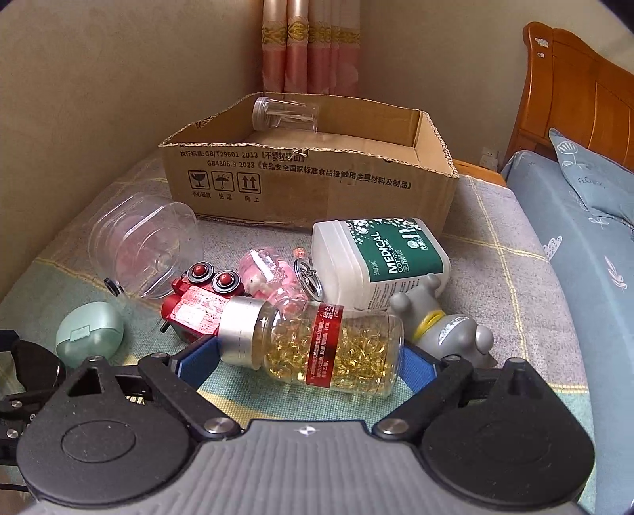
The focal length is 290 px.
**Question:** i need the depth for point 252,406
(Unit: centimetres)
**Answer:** In this image, the depth of point 252,406 is roughly 15.0 cm.

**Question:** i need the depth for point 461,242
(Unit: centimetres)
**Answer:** In this image, the depth of point 461,242 is roughly 25.6 cm.

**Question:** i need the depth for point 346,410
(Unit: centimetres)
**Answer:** In this image, the depth of point 346,410 is roughly 15.0 cm.

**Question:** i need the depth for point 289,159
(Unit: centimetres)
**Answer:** In this image, the depth of point 289,159 is roughly 20.8 cm.

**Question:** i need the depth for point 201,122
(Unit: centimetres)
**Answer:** In this image, the depth of point 201,122 is roughly 27.2 cm.

